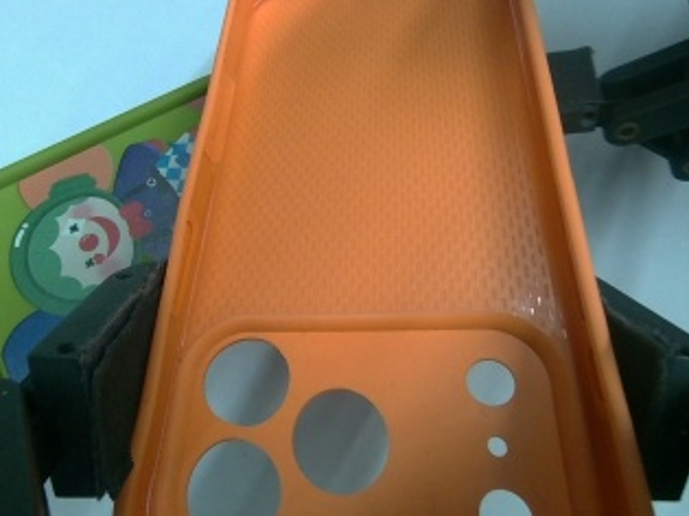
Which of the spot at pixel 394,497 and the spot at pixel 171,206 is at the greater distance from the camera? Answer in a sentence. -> Between the spot at pixel 394,497 and the spot at pixel 171,206, the more distant from the lens is the spot at pixel 171,206.
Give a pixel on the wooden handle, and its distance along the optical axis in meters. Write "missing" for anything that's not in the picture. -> missing
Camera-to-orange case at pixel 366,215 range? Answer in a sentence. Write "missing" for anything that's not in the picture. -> From the lens, the orange case at pixel 366,215 is about 0.087 meters away.
